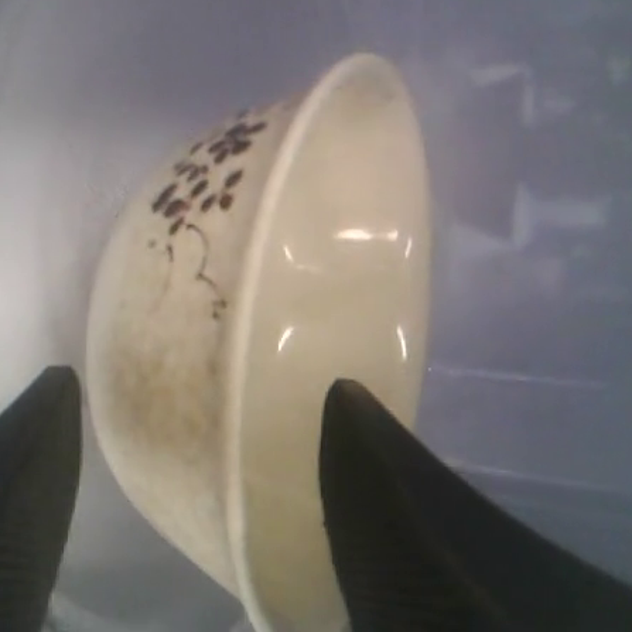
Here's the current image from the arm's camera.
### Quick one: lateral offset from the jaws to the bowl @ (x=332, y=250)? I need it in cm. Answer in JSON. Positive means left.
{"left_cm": -3.3}

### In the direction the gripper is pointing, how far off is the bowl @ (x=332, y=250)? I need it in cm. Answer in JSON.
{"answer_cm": 7.8}

